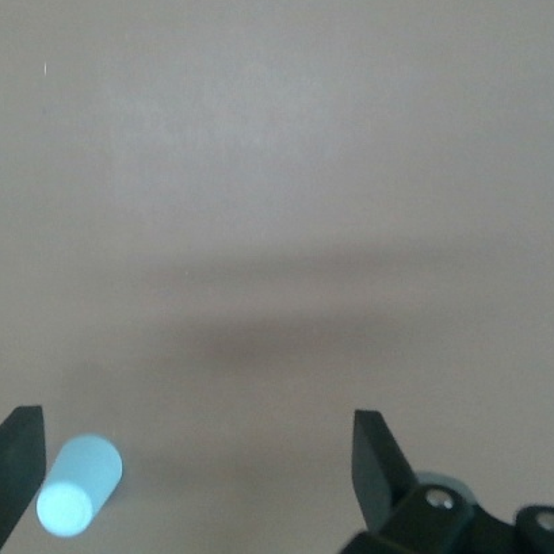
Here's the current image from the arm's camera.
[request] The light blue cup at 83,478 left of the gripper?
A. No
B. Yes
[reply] B. Yes
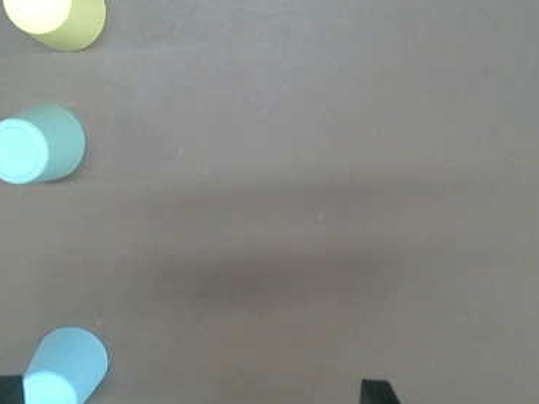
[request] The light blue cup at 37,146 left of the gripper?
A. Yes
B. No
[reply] A. Yes
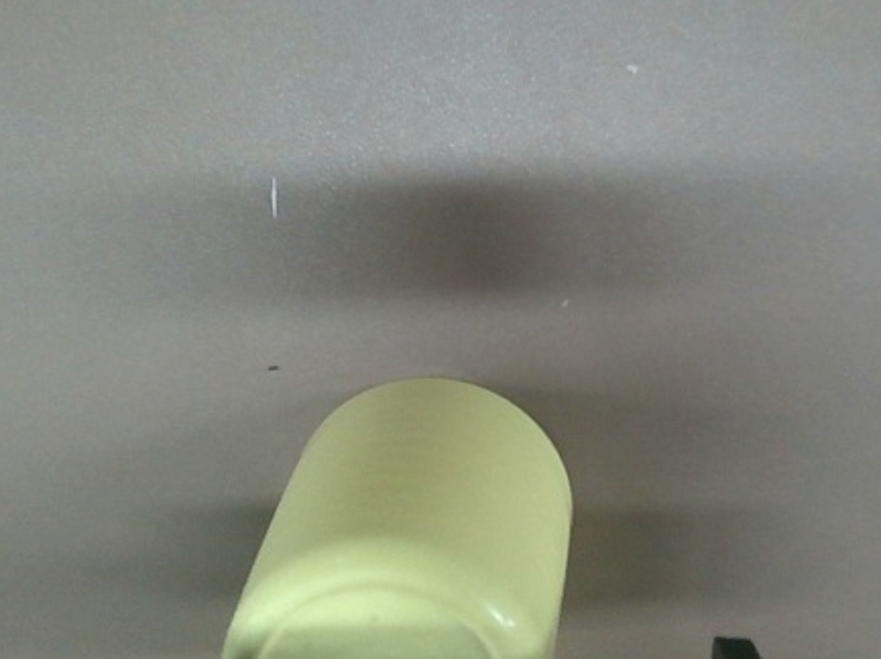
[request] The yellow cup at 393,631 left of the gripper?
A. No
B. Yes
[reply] B. Yes
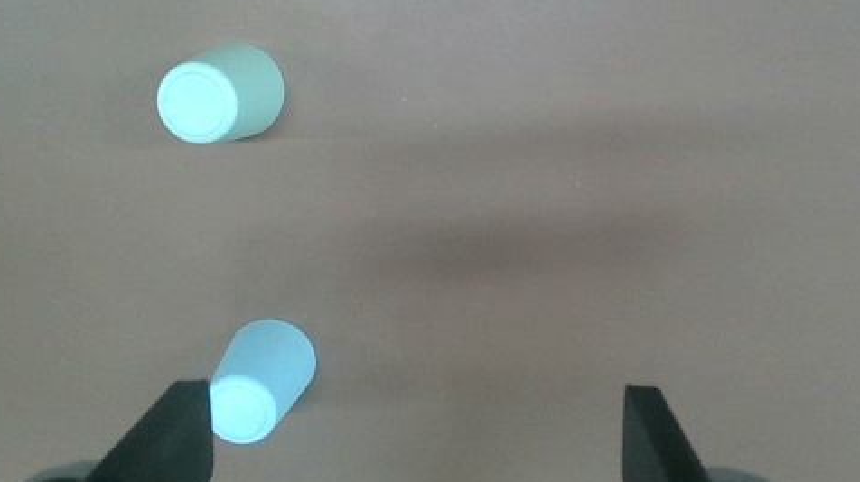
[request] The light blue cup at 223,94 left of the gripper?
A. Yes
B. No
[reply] A. Yes
